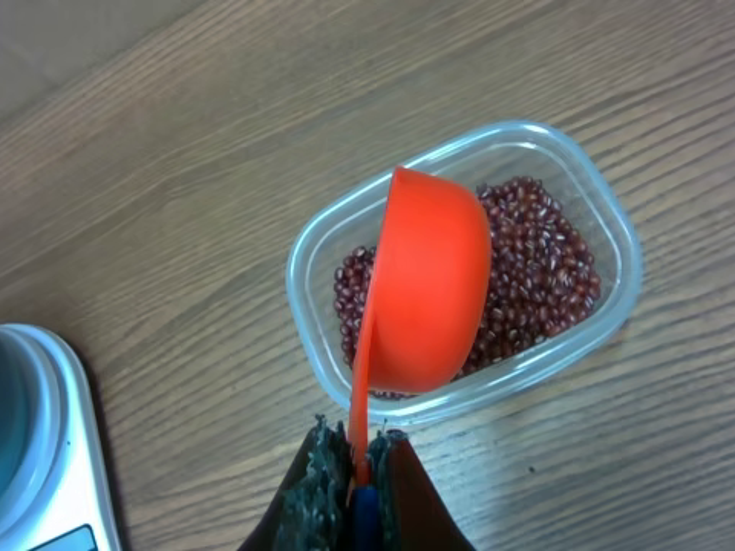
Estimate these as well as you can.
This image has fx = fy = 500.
Q1. Is the spot at pixel (529, 459) in excess of 20cm from the lens? True or false?
A1. true

Q2. which of the spot at pixel (238, 201) and the spot at pixel (565, 489) does the camera see from farther away
A2. The spot at pixel (238, 201) is deeper.

Q3. What's the depth of the spot at pixel (369, 420) in this frame? (Unit: centimeters)
A3. The spot at pixel (369, 420) sits about 22.8cm away.

Q4. Let me know the depth of the spot at pixel (654, 485). (Unit: centimeters)
A4. The spot at pixel (654, 485) sits about 24.9cm away.

Q5. Between the spot at pixel (282, 296) and the spot at pixel (669, 312), what's closest to the camera?
A5. The spot at pixel (669, 312) is in front.

Q6. What is the direct line distance between the spot at pixel (669, 312) and the spot at pixel (369, 420)? (Unit: centimeters)
A6. 17.4cm or so.

Q7. Roughly how far is the spot at pixel (654, 485) from the spot at pixel (282, 296) in the actual scene? (Unit: centimeters)
A7. roughly 23.9cm

